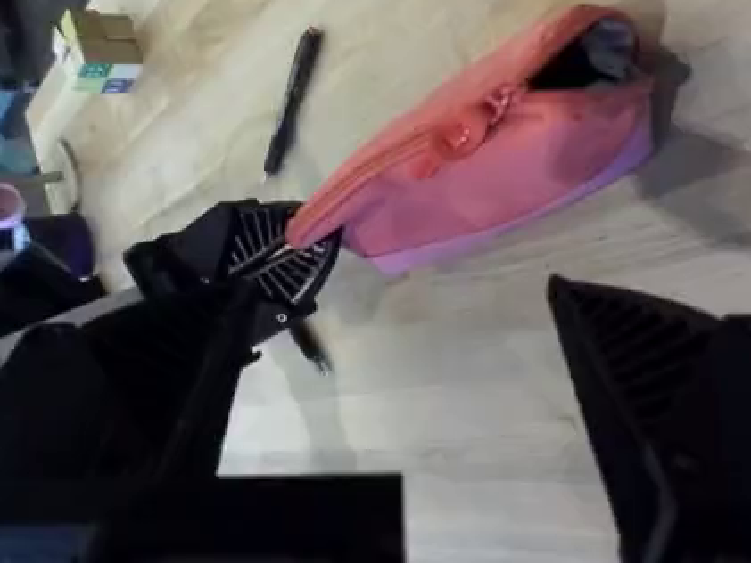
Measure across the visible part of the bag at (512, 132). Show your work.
Real span ≈ 21.3 cm
Edges: (288, 244), (641, 68)
Span in the image = √((641 − 288)² + (244 − 68)²) = 394 px
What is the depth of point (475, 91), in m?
0.289
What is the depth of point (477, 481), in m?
0.444
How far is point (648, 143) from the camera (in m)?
0.307
